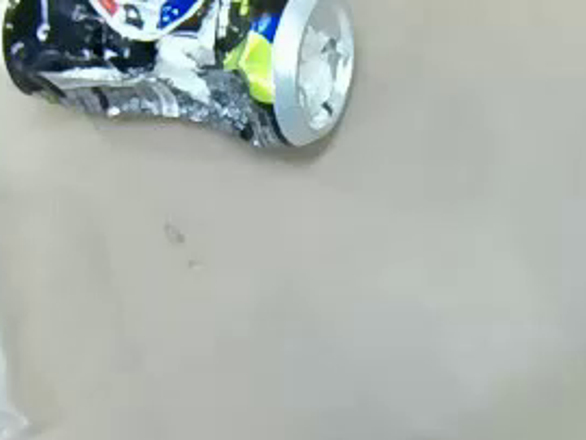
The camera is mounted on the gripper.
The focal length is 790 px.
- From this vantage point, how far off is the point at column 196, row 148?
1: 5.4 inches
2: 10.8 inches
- 2
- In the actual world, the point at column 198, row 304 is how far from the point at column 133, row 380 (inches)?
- 1.4 inches
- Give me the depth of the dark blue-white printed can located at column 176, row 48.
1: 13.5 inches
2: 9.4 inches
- 2
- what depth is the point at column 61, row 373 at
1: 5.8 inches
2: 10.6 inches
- 2
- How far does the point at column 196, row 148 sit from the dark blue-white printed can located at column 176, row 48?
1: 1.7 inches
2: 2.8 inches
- 1
